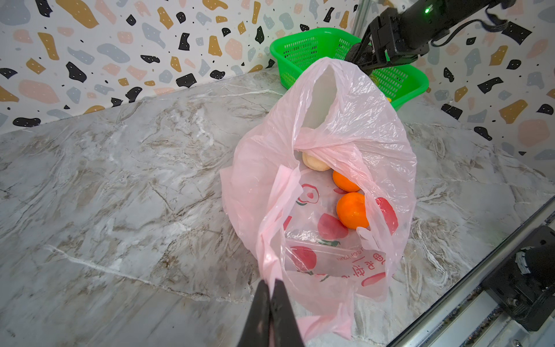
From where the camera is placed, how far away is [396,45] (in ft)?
0.98

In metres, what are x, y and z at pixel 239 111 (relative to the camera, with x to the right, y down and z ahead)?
(-0.094, -0.183, 0.531)

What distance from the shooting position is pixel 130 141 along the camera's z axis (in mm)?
462

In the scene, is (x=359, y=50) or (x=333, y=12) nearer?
(x=359, y=50)

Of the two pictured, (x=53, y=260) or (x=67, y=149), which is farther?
(x=67, y=149)

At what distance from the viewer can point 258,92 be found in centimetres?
58.4

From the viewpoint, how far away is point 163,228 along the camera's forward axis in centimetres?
34.9

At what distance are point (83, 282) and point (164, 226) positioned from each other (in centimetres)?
13.0

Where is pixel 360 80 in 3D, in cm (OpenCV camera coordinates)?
(8.9, -9.9, 20.0)

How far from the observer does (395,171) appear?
22.5cm

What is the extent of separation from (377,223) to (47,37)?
71.4 centimetres

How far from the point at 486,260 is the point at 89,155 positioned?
808 millimetres

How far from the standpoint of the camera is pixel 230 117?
1.701 feet

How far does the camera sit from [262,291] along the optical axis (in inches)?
3.31

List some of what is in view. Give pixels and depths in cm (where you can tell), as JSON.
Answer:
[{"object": "pale fruit", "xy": [314, 162]}, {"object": "bag", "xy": [369, 126], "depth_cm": 21.2}, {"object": "tangerine", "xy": [352, 210], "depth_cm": 33.0}, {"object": "tabletop", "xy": [120, 180], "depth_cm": 40.2}]

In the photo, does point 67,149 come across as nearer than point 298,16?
Yes

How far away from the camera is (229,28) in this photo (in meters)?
0.57

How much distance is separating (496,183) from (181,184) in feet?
2.21
